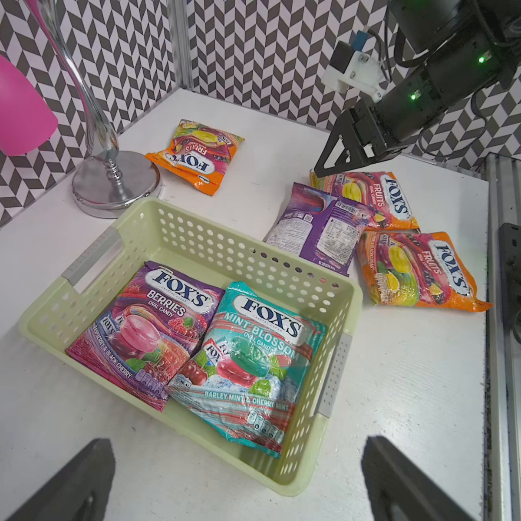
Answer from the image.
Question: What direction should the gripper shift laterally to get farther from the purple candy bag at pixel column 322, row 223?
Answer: left

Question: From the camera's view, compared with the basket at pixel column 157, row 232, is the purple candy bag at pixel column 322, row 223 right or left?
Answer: right

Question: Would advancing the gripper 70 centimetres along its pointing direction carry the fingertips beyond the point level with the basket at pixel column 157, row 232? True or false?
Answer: true

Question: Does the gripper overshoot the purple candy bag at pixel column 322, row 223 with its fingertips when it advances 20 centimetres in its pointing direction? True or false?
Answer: false

